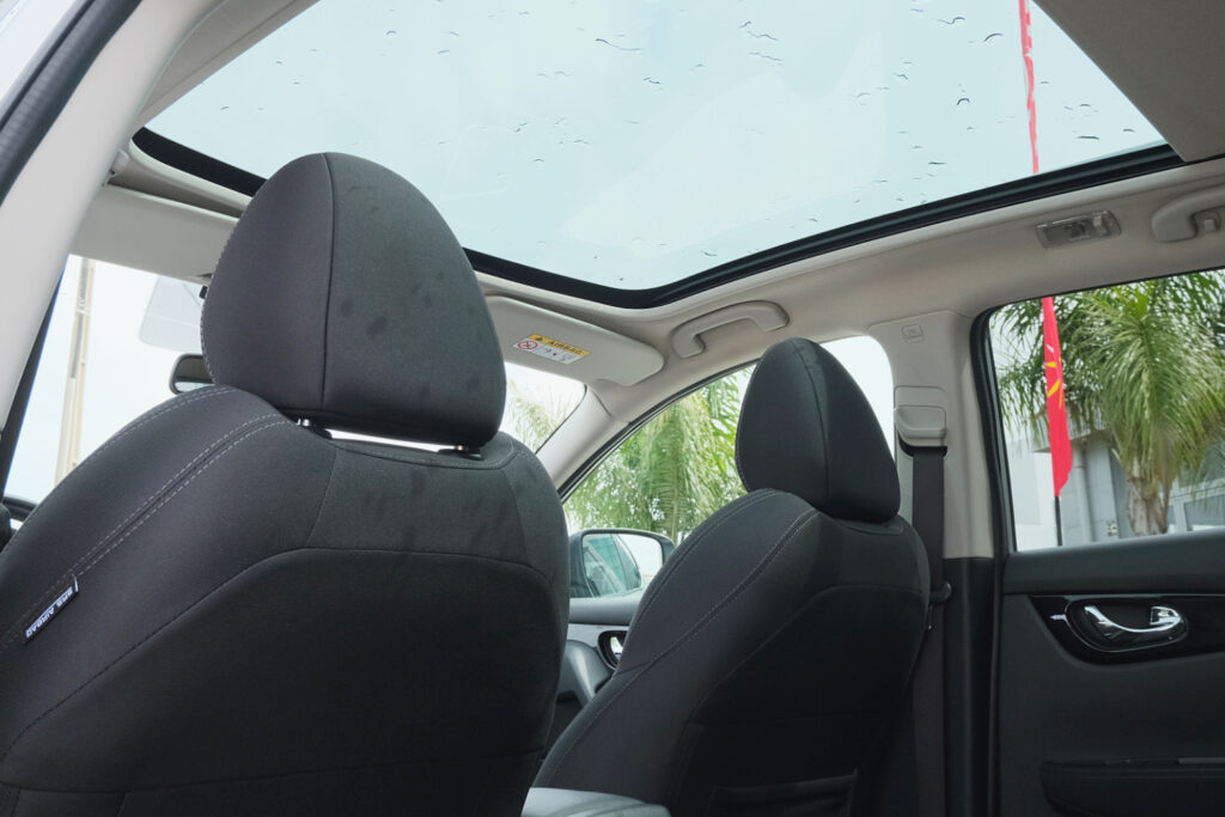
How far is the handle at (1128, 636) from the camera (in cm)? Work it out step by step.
Endpoints: (1077, 627), (1188, 629)
Physical size: about 14.3 cm
Apparent size = sqrt((1188 - 1077)^2 + (629 - 627)^2) = 111 px
Focal length: about 1160 px
Depth = focal length * physical size / apparent size = 1160 * 14.3 / 111 = 149.4 cm
